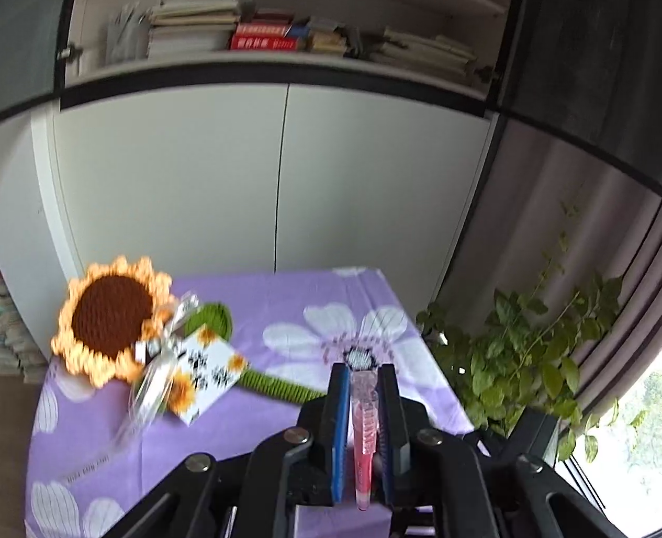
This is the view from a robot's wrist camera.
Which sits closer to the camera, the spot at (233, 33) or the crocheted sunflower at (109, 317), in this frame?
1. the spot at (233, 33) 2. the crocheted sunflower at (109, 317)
2
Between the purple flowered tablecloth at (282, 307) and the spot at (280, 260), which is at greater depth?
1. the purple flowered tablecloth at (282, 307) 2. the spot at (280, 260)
2
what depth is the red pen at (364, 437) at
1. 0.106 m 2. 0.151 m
1
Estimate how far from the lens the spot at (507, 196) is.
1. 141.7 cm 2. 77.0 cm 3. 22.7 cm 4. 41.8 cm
2
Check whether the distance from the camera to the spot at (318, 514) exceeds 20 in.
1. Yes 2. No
2
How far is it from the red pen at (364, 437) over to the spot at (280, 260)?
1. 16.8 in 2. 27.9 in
2
